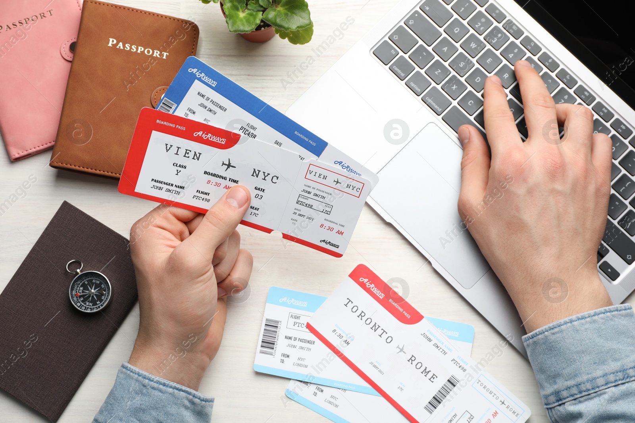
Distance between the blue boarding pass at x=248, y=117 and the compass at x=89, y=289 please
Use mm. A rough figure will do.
approximately 197 mm
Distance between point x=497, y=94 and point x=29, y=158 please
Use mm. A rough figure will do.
approximately 398 mm
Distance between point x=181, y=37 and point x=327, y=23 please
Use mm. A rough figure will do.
approximately 127 mm
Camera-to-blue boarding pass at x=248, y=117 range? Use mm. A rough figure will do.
approximately 454 mm
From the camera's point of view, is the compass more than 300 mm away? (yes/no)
yes
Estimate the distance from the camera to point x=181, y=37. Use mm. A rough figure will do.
approximately 501 mm
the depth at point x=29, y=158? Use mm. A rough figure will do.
approximately 507 mm
